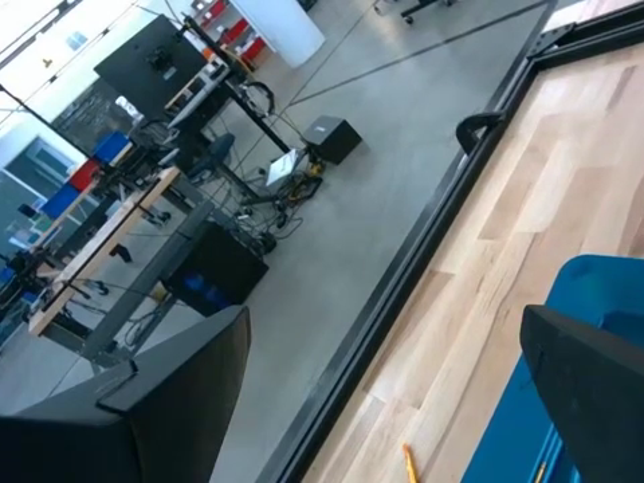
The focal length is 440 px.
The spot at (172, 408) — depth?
0.07 m
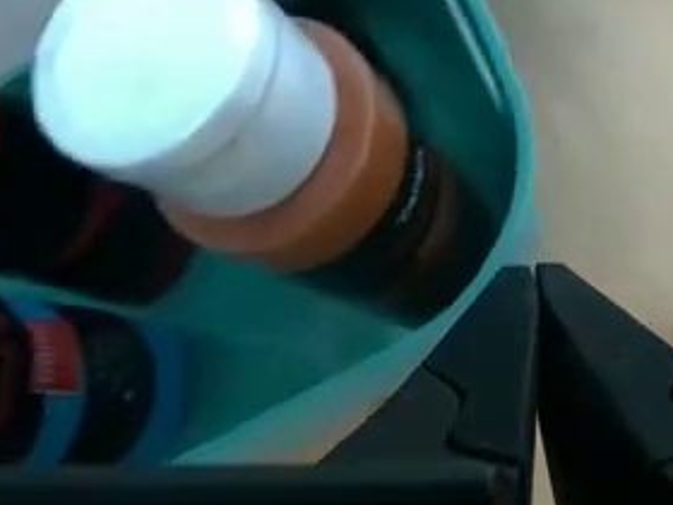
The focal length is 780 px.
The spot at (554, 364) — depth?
0.08 m
